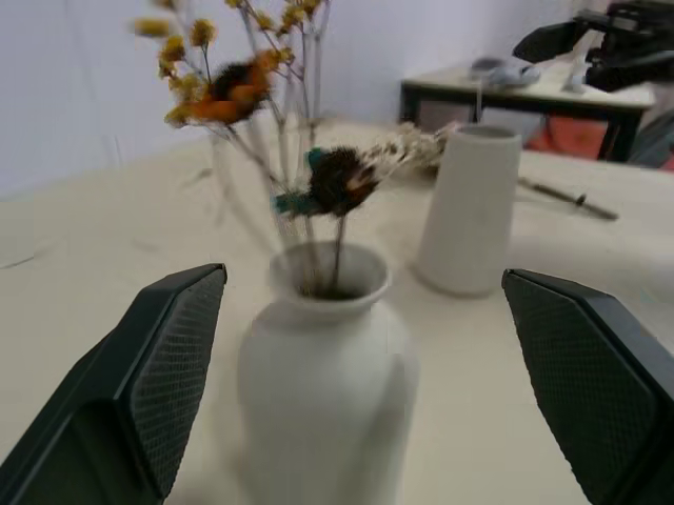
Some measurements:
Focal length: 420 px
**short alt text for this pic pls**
Gripper around a white vase of dried flowers

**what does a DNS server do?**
It translates domain names into IP addresses.

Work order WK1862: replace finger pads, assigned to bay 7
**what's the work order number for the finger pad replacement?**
WK1862

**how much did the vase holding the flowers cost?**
Can't tell from the photo

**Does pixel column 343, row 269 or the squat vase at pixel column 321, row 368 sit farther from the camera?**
pixel column 343, row 269

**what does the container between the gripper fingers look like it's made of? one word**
Ceramic

